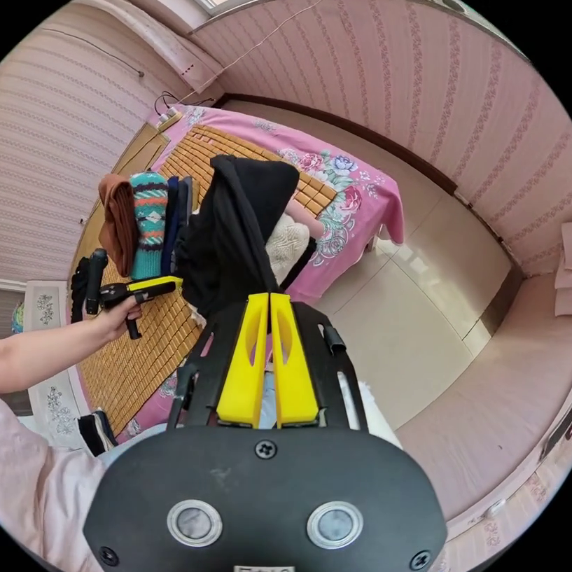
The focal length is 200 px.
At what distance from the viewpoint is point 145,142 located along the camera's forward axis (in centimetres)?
101.5

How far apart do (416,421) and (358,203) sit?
114.8cm

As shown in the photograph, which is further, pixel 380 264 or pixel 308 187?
pixel 380 264

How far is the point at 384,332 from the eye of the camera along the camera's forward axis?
3.101ft

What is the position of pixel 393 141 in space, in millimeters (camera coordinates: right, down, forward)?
(689, -899, 942)

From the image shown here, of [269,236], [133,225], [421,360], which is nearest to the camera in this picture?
[269,236]

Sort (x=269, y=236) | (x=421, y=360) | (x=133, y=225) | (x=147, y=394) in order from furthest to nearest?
(x=421, y=360), (x=147, y=394), (x=133, y=225), (x=269, y=236)

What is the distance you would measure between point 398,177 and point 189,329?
1383mm

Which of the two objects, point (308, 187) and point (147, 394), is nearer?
point (308, 187)

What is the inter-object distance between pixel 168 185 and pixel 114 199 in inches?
7.40

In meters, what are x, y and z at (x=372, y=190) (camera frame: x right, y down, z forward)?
(0.238, -0.259, 0.477)

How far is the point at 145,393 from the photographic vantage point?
65.6 centimetres

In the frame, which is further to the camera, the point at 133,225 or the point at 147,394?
the point at 147,394

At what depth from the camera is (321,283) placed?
59.9 centimetres

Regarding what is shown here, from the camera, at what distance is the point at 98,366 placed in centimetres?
87.2

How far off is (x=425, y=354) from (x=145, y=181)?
139.0cm

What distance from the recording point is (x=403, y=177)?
1.007 metres

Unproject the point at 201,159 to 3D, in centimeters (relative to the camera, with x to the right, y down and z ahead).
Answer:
(-35.2, -55.4, 70.6)

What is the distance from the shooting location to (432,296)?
35.04 inches

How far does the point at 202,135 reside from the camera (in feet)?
2.439

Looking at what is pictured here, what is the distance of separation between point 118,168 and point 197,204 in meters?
1.485

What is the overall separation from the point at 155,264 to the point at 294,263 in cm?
47.4

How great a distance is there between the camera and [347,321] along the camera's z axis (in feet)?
3.309
